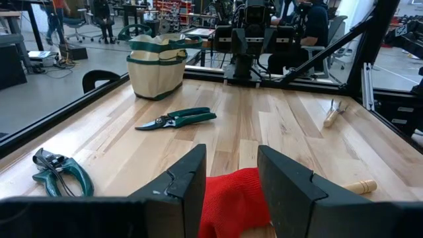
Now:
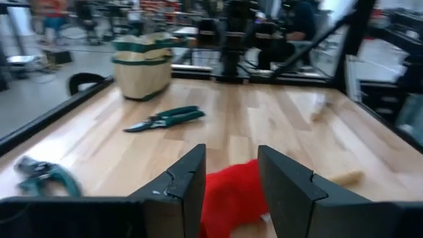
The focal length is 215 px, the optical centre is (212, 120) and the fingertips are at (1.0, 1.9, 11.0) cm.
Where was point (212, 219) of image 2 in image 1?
[222, 222]
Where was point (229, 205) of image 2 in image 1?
[239, 209]
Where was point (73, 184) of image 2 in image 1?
[86, 179]
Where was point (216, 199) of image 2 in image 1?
[226, 202]
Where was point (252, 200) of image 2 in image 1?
[262, 204]
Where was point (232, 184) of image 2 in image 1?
[242, 187]
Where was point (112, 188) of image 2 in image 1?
[123, 184]
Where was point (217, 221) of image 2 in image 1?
[227, 225]
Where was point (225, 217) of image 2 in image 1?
[235, 221]
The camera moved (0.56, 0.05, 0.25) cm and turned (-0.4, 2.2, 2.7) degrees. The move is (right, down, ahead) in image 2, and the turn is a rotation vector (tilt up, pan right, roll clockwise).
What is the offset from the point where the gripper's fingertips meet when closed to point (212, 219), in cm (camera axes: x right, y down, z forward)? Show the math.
In image 1: (222, 222)
Lens distortion: small
With the camera's turn undone = (222, 222) rotated by (0.4, -2.2, -2.7) degrees = (218, 220)
Parallax in x = 218 − 212 = 6 px, too small to triangulate
Depth ≈ 19.9 cm
Right of the camera = (x − centre x) × depth / focal length = (212 − 212) × 19.9 / 215 = 0.0 cm
Down from the camera = (y − centre y) × depth / focal length = (219 − 120) × 19.9 / 215 = 9.2 cm
From the fingertips = (right, down, depth) − fingertips = (0.0, 9.2, 19.9) − (1.0, 1.9, 11.0) = (-1.0, 7.3, 8.9) cm
Between the fingers? no
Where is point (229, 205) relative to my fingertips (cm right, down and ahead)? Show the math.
In image 1: (239, 209)
Lens distortion: small
With the camera's turn undone = (239, 209) rotated by (0.4, -2.2, -2.7) degrees = (235, 206)
Parallax in x = 235 − 229 = 6 px, too small to triangulate
Depth ≈ 21.9 cm
Right of the camera = (x − centre x) × depth / focal length = (229 − 212) × 21.9 / 215 = 1.7 cm
Down from the camera = (y − centre y) × depth / focal length = (205 − 120) × 21.9 / 215 = 8.7 cm
From the fingertips = (right, down, depth) − fingertips = (1.7, 8.7, 21.9) − (1.0, 1.9, 11.0) = (0.7, 6.8, 10.9) cm
Between the fingers? no
